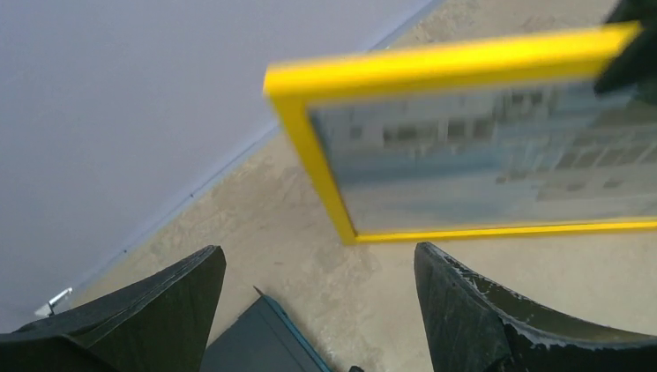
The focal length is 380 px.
depth reading for pixel [156, 103] (m): 0.525
depth to pixel [45, 245] (m): 0.544
camera range to pixel [42, 29] (m): 0.396
pixel [22, 42] z distance from camera (m): 0.392
